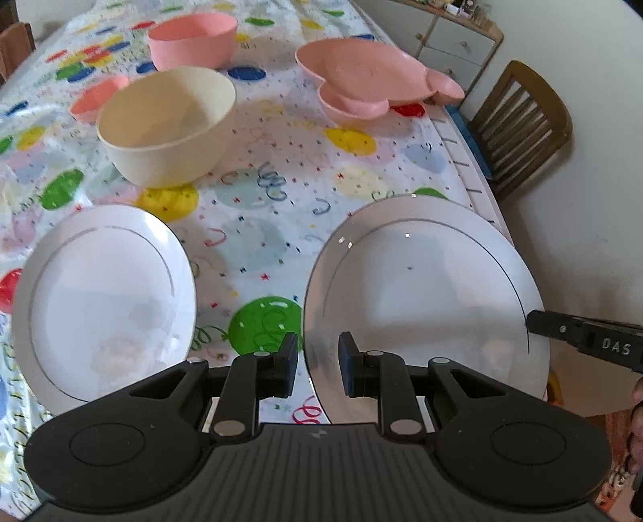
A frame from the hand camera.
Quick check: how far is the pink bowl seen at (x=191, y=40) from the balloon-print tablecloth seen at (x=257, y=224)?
Estimated: 22.5 cm.
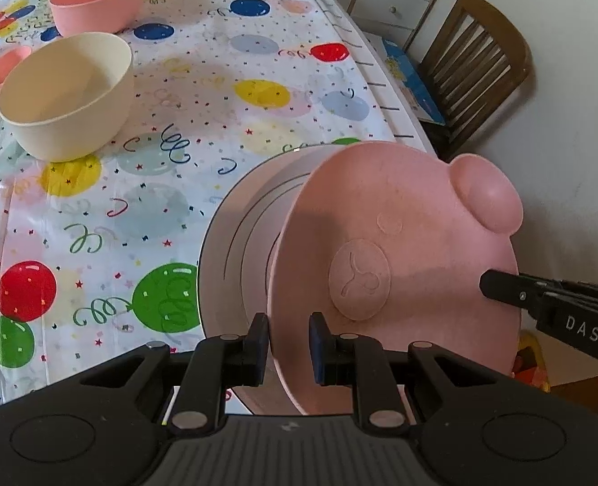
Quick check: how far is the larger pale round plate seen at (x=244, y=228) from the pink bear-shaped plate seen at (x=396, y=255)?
Estimated: 9.7 cm.
